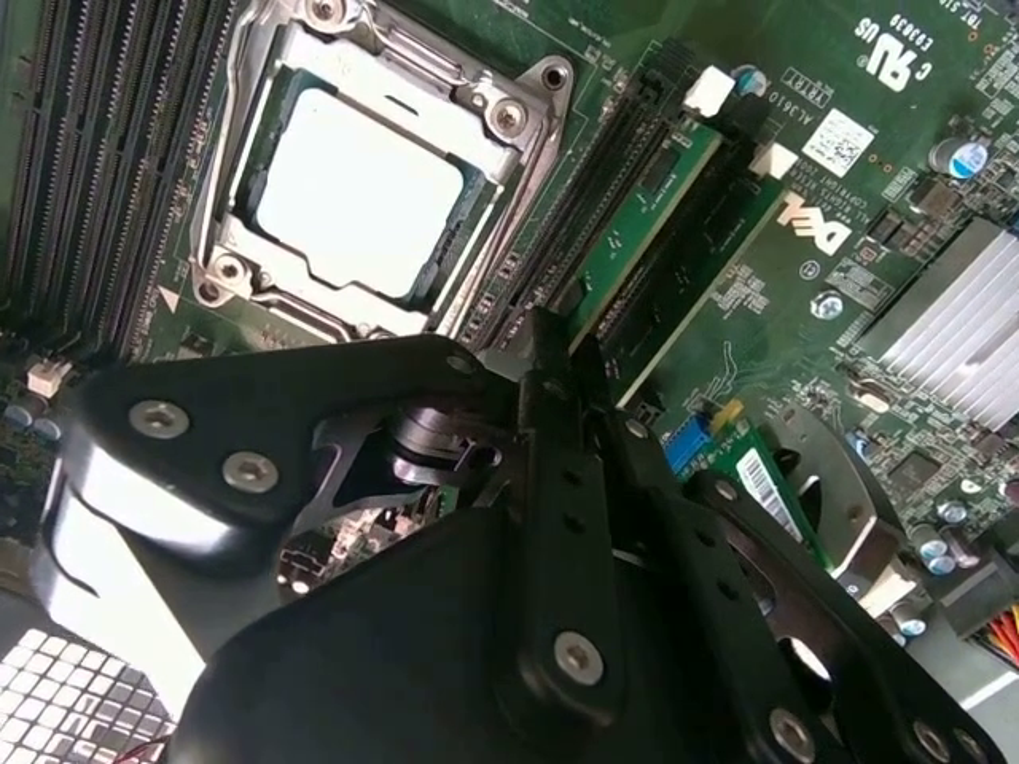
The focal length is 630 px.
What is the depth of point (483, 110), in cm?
14.7
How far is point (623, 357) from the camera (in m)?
0.163
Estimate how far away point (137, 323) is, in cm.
18.4
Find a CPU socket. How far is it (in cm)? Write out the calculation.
Position in the image: (384, 163)
Edge pixels: (220, 133), (522, 221)
Span in the image = √((522 - 220)² + (221 - 133)²) = 315 px
Physical span ≈ 7.7 cm
Depth = focal length · physical span / span in the image = 630 · 7.7 / 315 = 15.4 cm
